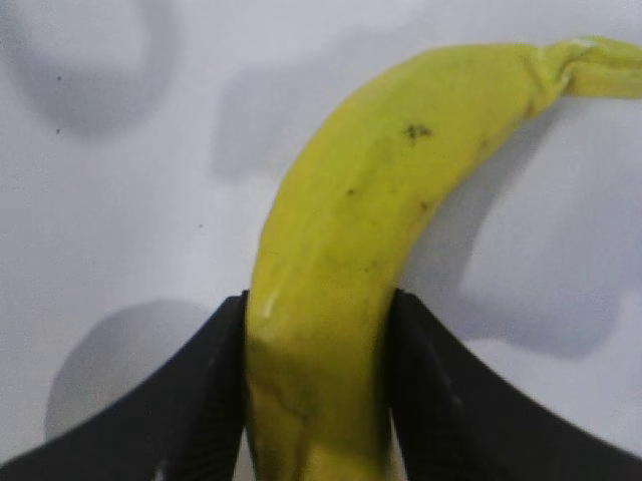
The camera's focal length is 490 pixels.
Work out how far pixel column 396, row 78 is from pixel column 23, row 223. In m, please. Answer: 0.129
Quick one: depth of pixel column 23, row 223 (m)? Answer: 0.160
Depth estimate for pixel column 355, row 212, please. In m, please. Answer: 0.096
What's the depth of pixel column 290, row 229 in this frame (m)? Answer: 0.100
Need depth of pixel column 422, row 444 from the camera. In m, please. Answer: 0.088
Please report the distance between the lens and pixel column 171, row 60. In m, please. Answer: 0.147
